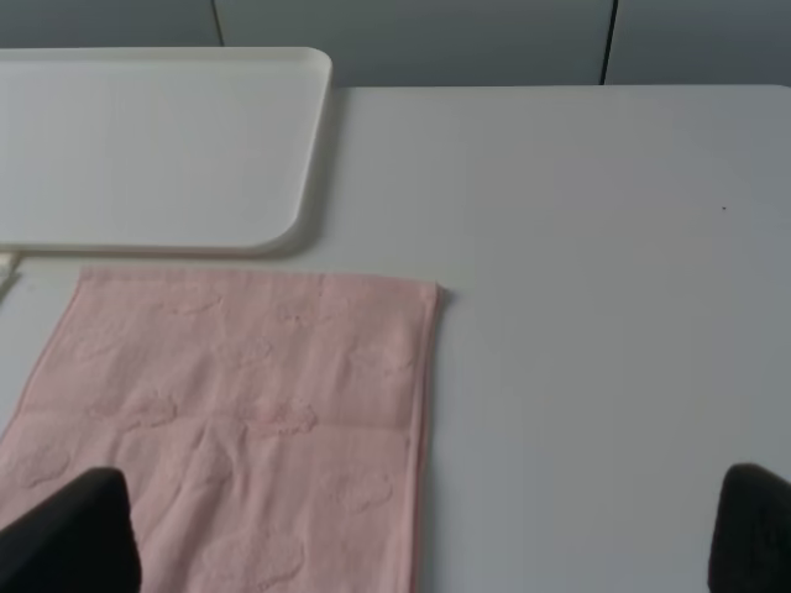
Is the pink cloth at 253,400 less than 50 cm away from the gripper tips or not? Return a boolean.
True
